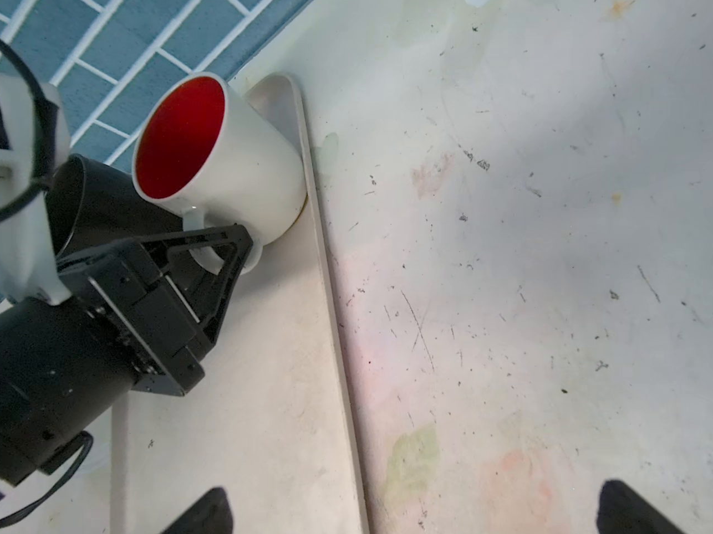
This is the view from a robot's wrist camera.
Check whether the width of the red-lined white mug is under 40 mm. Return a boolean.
False
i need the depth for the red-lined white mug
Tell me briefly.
Approximately 236 mm.
